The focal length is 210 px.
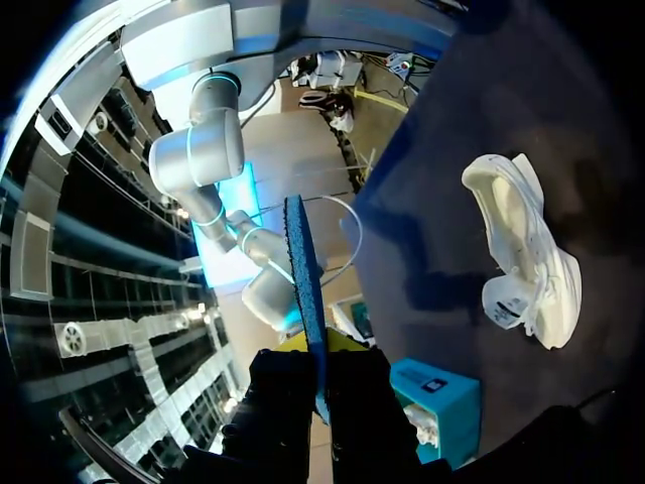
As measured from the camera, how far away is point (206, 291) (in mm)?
5642

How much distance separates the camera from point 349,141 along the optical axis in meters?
2.370

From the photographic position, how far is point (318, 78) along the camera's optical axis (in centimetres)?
160.7

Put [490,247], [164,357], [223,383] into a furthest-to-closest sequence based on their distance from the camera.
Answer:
[223,383] → [164,357] → [490,247]

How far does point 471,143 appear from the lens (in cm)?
27.1

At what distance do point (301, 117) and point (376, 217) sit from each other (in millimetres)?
2540

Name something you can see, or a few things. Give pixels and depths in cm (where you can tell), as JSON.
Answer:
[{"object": "sneaker", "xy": [529, 257]}, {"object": "thin blue-edged insole", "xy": [303, 273], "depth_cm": 8.4}]

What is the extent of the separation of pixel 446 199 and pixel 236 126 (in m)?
0.428

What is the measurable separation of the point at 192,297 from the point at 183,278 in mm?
641

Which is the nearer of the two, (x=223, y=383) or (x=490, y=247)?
(x=490, y=247)

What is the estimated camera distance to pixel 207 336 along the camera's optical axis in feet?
17.566

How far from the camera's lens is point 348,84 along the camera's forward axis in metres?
1.739

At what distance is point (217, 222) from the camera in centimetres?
47.7

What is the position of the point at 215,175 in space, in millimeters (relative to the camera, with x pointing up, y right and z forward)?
(124, -185, 327)

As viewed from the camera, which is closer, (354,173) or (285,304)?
(285,304)

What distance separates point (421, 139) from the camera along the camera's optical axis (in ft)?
1.282

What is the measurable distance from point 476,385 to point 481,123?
20.87 inches

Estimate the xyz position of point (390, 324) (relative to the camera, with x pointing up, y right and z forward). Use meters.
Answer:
(-0.301, 0.271, 0.761)
